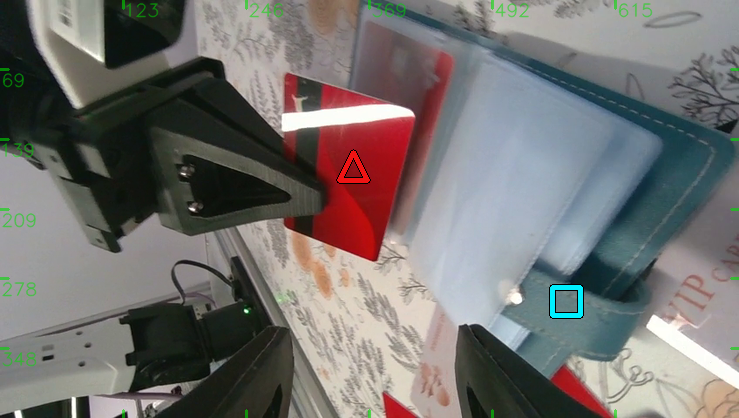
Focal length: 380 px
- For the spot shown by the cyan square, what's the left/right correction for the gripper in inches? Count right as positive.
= 2.2
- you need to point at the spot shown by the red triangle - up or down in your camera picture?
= up
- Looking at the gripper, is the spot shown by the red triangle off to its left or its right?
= left
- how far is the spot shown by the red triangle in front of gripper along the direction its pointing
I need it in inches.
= 3.1
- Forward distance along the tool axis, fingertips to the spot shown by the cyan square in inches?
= 0.7
